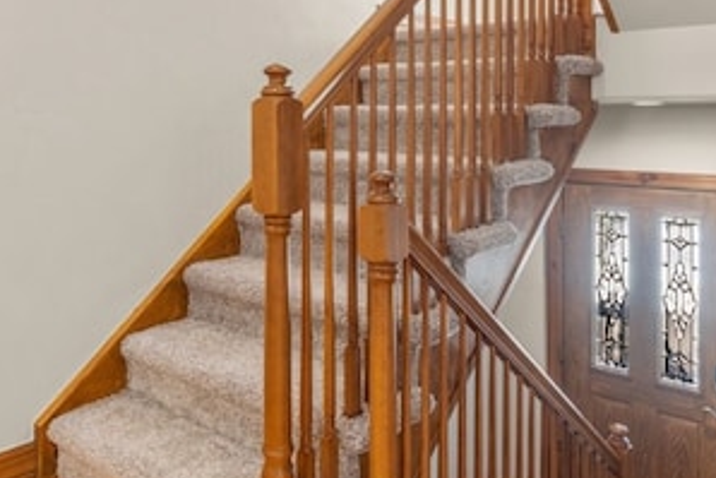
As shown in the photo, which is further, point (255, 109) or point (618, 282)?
point (618, 282)

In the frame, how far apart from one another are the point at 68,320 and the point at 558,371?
3051mm

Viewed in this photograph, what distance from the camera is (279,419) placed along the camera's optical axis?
1665 mm

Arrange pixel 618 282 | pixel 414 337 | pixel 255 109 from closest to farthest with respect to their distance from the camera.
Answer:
pixel 255 109, pixel 414 337, pixel 618 282

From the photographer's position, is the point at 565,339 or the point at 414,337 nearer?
the point at 414,337

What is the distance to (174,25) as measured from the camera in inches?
97.8

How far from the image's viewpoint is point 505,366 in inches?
86.4

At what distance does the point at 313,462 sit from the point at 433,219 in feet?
2.97

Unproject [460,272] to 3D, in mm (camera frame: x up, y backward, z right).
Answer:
(-94, -2384, 316)

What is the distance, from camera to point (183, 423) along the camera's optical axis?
7.36 feet

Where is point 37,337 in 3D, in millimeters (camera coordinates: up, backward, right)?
(-284, -2215, -956)

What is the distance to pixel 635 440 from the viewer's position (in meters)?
4.33

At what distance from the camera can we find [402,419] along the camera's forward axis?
1768 millimetres

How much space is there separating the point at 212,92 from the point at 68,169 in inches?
26.0

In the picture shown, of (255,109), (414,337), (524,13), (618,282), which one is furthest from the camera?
(618,282)

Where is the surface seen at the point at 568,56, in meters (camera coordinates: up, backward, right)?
(0.72, -2.88, 0.82)

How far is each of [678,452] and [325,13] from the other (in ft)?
9.72

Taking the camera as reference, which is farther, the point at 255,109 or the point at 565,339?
the point at 565,339

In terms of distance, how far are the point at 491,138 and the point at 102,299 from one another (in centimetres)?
138

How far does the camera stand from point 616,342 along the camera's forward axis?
4316 millimetres

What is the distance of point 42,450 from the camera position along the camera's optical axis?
2246 mm

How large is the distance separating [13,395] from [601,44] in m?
2.55

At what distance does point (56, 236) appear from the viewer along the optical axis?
7.28 ft
